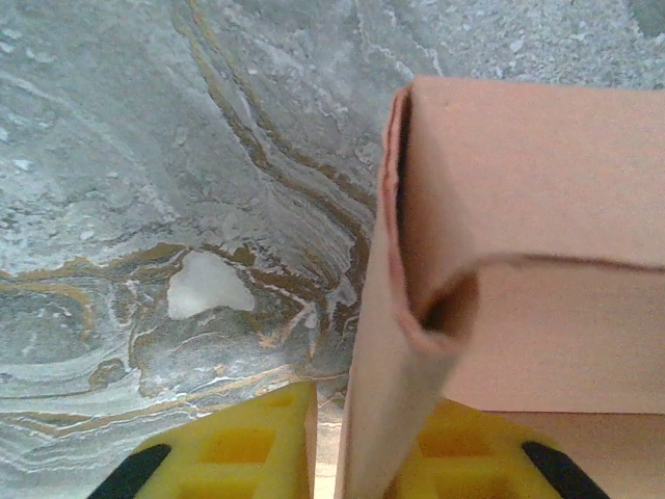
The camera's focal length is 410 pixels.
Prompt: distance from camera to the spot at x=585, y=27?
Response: 11.0 cm.

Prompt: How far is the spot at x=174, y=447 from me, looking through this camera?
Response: 6.3 cm.

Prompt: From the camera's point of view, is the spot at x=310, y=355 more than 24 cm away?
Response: No.

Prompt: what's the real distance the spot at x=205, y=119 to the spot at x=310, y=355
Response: 6.8 cm.

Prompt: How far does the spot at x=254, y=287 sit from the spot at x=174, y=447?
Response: 4.9 cm.

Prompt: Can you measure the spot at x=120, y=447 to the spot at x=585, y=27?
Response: 17.1 cm.

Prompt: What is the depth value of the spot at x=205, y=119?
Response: 9.3 cm.

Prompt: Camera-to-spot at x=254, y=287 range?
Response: 10.7 cm.

